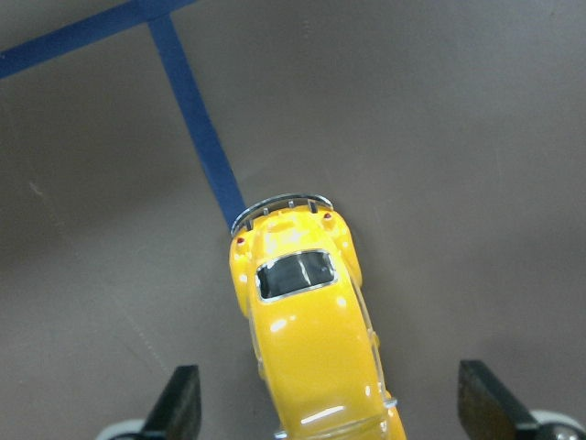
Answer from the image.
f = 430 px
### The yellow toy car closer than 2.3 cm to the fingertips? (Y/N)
N

